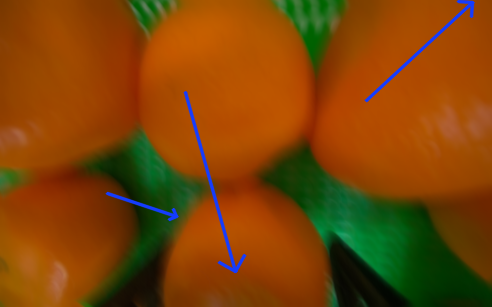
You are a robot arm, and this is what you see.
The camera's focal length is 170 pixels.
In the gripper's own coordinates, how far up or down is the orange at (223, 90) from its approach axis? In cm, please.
up by 7.9

